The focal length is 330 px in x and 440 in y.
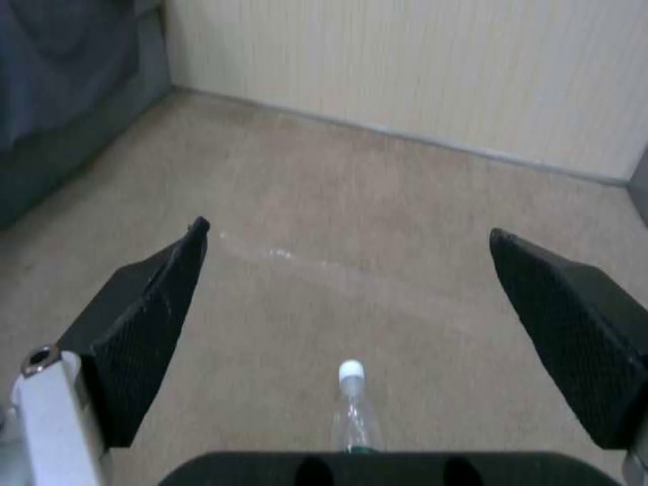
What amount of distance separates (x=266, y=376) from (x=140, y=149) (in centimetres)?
56.8

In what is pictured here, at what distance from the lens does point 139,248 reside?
0.565 metres

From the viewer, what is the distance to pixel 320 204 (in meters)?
0.662

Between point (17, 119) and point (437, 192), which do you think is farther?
point (437, 192)

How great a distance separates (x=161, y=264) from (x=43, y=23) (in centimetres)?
68.5

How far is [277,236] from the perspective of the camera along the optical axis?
23.43 inches

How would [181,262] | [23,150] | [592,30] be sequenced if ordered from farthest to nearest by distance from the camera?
1. [592,30]
2. [23,150]
3. [181,262]

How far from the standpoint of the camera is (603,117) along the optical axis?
71.1 cm

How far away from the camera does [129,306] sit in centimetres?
8.0

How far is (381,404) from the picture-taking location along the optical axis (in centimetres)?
41.1

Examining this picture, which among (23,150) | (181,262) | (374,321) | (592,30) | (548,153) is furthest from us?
(548,153)

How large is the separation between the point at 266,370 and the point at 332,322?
0.108m

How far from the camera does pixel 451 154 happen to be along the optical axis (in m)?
0.806

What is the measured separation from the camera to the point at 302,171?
730 millimetres

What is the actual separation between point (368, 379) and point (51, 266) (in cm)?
51.9

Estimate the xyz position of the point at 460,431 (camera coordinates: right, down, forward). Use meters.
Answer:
(0.160, 0.166, 0.393)

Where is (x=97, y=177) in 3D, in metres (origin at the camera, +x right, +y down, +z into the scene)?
(-0.479, -0.108, 0.689)

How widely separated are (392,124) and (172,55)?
63.0 cm

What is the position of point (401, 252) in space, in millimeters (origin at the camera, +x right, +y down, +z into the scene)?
(133, 9, 583)

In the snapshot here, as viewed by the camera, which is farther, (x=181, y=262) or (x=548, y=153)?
(x=548, y=153)

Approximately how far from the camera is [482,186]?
2.378ft

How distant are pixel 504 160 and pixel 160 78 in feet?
3.031
